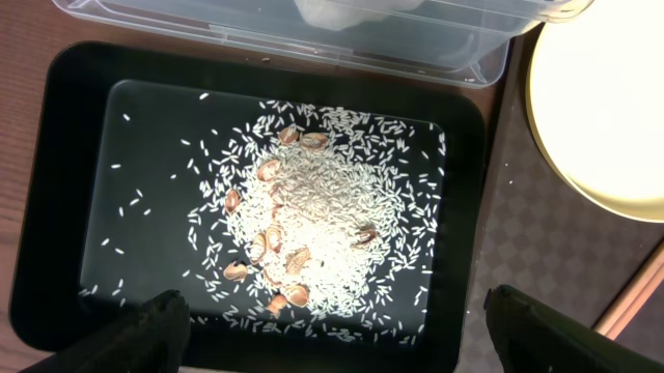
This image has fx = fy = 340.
From where this photo was taken, how far away is the surface at [38, 169]? (in millimetres)
198mm
What's the z-distance of the surface at [166, 56] from the camera? (in millimetres)
215mm
how far away is the surface at [469, 349] from the surface at [213, 227]
(in millimetres)
206mm
How much distance separates the camera from the surface at [213, 227]? (in millimetres)
239mm
Work out how far the surface at [27, 271] is from the camera's viewpoint. (in millimetres)
199mm
Checking: how far is the surface at [146, 195] from the surface at [300, 30]? (in millimetres)
160mm
is the surface at [300, 30] further away than 200mm from cam
yes
Could you estimate how far the surface at [146, 195] is from the camera? (in millimetres)
238mm
